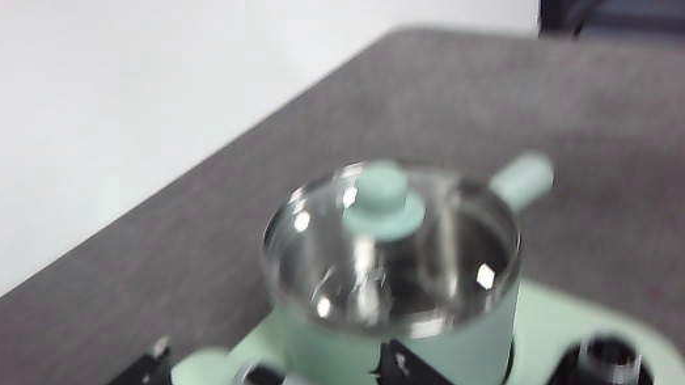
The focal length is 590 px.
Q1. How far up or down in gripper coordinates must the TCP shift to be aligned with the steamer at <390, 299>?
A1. 13.3 cm down

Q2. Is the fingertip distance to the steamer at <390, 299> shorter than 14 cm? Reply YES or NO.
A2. NO

